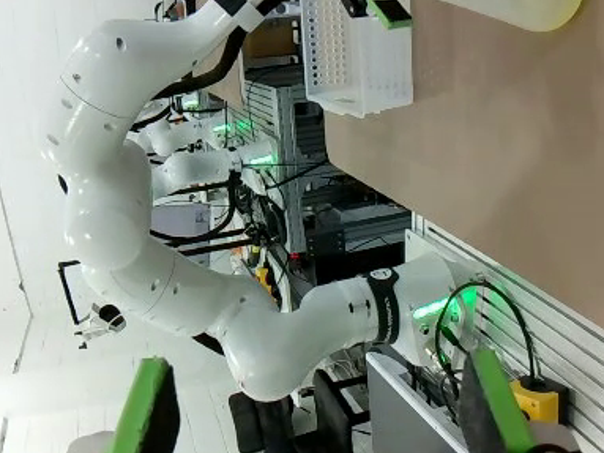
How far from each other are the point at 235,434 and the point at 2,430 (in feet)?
4.350

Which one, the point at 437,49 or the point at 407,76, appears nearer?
the point at 437,49

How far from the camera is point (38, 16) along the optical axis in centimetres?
317.5

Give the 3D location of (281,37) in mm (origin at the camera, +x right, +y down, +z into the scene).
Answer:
(-130, -1214, 3545)

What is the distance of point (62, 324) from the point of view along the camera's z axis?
3.687 meters

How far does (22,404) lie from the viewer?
9.624 feet

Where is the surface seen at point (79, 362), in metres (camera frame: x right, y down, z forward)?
(-1.378, 0.845, 3.314)

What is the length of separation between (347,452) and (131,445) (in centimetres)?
221.4

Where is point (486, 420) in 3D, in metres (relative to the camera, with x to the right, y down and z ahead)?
(0.043, 0.045, 0.124)

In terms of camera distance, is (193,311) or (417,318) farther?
(417,318)

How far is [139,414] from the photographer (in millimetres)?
127

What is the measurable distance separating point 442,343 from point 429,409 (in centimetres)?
15.4

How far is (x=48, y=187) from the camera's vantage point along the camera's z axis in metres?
3.507

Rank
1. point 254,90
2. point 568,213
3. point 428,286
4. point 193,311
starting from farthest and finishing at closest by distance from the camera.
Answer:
point 254,90, point 428,286, point 193,311, point 568,213

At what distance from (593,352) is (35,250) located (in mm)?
3669

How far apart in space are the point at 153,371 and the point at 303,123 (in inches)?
76.39

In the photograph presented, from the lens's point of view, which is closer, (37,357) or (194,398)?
(194,398)

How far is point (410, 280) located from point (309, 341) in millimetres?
202

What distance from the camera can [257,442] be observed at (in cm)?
263.2

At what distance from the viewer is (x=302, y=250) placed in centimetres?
198.5

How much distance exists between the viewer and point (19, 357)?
3341 millimetres

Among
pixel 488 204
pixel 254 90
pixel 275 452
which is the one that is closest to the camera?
pixel 488 204

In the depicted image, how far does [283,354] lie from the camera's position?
0.805 meters
